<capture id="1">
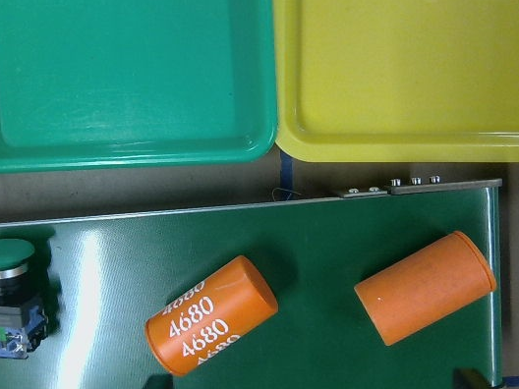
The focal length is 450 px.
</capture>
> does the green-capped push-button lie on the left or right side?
left
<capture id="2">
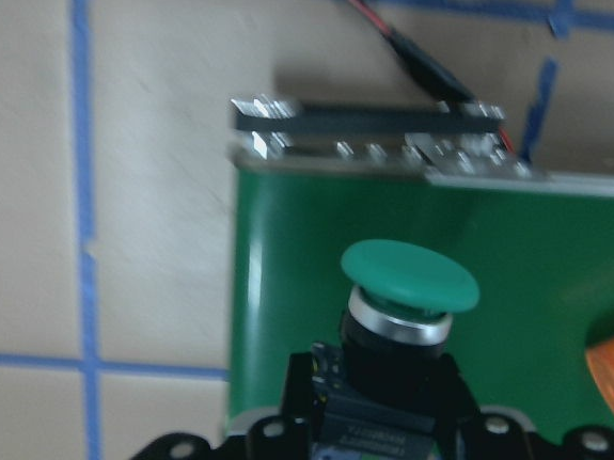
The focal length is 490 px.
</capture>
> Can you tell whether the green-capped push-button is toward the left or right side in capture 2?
right
